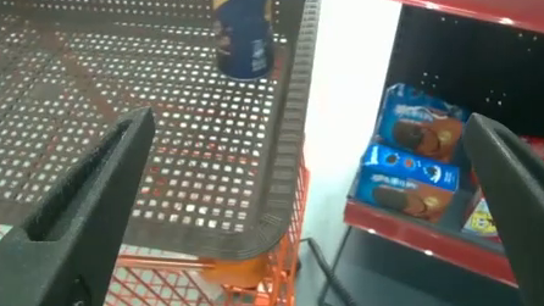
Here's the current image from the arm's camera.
nearer the camera, point x=122, y=1 or the basket located at x=32, y=82 = basket located at x=32, y=82
point x=95, y=18 camera range (metres) = 0.506
point x=60, y=271 range from camera (metres) = 0.075
spatial distance the basket located at x=32, y=82 to point x=122, y=1 (metres) = 0.148
range to point x=272, y=54 (metres) = 0.414
